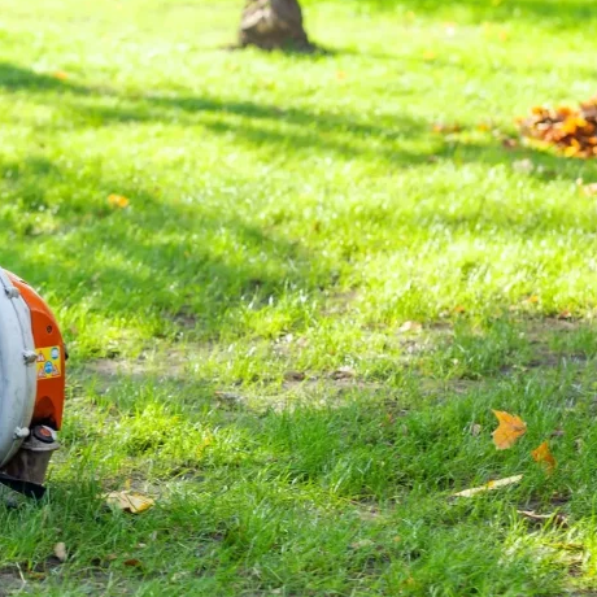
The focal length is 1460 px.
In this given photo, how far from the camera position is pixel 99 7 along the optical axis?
619 inches

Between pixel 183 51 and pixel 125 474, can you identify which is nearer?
pixel 125 474

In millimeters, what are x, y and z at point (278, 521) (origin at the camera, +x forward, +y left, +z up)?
(3552, 49, -541)

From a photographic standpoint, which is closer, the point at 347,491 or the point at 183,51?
the point at 347,491

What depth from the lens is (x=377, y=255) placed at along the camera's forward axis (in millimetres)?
6311

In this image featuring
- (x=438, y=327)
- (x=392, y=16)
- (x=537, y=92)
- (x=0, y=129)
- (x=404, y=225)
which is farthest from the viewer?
(x=392, y=16)

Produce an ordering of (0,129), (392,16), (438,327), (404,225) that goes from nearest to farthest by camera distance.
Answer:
(438,327) < (404,225) < (0,129) < (392,16)

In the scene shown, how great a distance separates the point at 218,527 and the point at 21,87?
7.20m

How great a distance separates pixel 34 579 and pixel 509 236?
3732 mm

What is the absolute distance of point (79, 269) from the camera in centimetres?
590

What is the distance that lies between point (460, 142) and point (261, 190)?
5.92 feet

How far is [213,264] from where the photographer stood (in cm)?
612

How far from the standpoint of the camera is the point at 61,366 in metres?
3.63

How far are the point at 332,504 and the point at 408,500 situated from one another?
0.65ft

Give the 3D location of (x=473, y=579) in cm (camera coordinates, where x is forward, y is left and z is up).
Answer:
(327, -39, -62)

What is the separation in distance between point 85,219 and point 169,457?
2.91 meters

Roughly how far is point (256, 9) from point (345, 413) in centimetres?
818

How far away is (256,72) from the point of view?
1101 centimetres

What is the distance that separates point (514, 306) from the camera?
564 cm

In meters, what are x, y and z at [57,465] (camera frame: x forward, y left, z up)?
(3.95, 0.66, -0.46)

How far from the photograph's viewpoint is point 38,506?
11.7ft

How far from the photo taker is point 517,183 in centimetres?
751

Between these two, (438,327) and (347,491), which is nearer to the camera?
(347,491)
